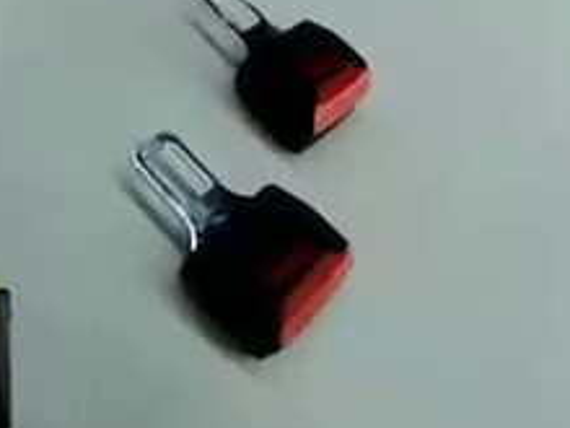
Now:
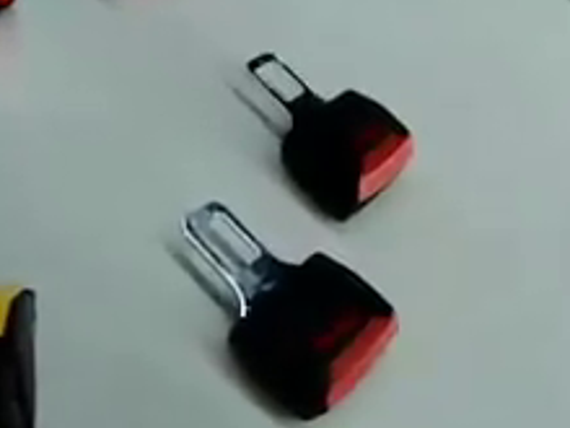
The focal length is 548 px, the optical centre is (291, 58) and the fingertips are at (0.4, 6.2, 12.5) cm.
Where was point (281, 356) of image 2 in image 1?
[233, 290]
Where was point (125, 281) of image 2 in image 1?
[75, 218]
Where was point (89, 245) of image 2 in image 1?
[39, 179]
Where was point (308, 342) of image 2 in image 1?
[261, 276]
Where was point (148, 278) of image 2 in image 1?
[98, 213]
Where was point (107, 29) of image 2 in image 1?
out of view
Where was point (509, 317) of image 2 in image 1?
[466, 258]
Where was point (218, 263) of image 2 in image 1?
[169, 195]
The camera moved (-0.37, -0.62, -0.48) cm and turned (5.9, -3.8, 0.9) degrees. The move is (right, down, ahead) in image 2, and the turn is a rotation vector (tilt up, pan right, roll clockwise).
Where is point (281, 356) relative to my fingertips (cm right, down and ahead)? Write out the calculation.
Same point in image 1: (233, 290)
Lens distortion: too large to triangulate
Estimated depth ≈ 16.6 cm
Right of the camera ≈ -0.3 cm
Down from the camera ≈ 10.1 cm
Offset = (right, down, depth) − fingertips = (-0.3, 10.1, 16.6) − (0.4, 6.2, 12.5) = (-0.7, 3.9, 4.1) cm
Between the fingers? no
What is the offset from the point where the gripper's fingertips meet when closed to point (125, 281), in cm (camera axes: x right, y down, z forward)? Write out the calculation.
Same point in image 1: (75, 218)
Lens distortion: too large to triangulate
Estimated depth ≈ 18.2 cm
Right of the camera ≈ -6.1 cm
Down from the camera ≈ 8.2 cm
Offset = (right, down, depth) − fingertips = (-6.1, 8.2, 18.2) − (0.4, 6.2, 12.5) = (-6.5, 2.0, 5.7) cm
Between the fingers? no
